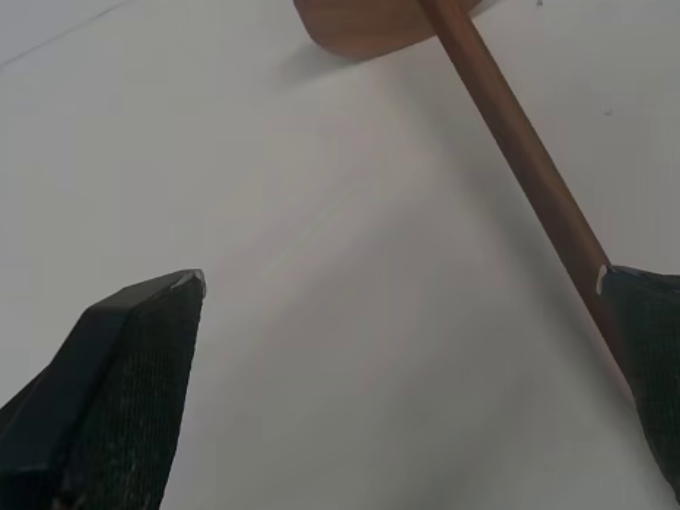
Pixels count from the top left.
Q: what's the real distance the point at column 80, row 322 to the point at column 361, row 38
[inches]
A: 6 in.
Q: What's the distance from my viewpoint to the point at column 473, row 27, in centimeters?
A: 18 cm.
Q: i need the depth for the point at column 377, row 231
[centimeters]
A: 19 cm.
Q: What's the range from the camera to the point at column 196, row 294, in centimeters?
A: 10 cm.
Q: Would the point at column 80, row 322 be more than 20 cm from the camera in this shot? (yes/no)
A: No.
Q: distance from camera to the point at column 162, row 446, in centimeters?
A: 8 cm.
